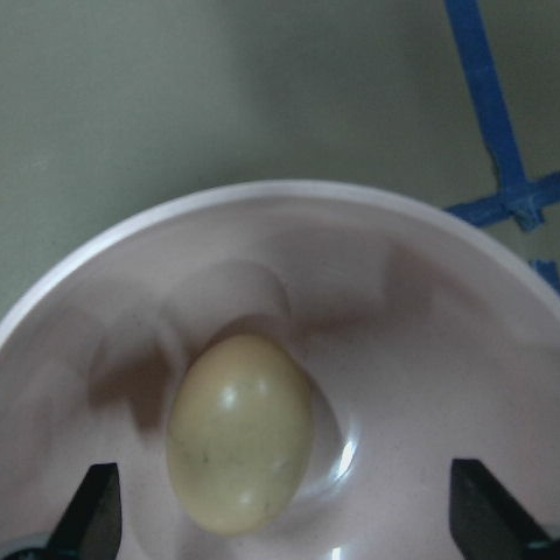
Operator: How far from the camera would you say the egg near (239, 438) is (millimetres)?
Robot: Approx. 148 mm.
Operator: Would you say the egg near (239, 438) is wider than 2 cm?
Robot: Yes.
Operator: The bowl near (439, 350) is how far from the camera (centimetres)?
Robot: Approx. 16.6 cm.
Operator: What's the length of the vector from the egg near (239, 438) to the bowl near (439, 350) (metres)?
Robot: Approx. 0.067 m.
